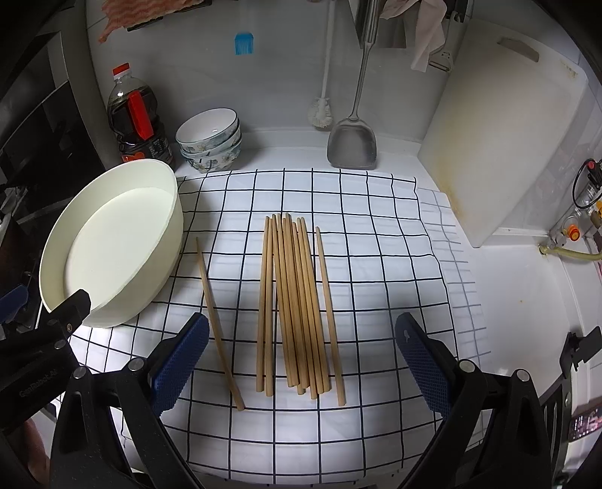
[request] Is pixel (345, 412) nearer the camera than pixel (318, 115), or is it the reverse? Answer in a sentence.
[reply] Pixel (345, 412) is closer to the camera.
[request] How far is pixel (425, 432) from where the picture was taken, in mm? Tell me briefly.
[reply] About 184 millimetres from the camera.
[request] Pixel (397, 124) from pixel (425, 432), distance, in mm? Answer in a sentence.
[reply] It comes to 552 millimetres.
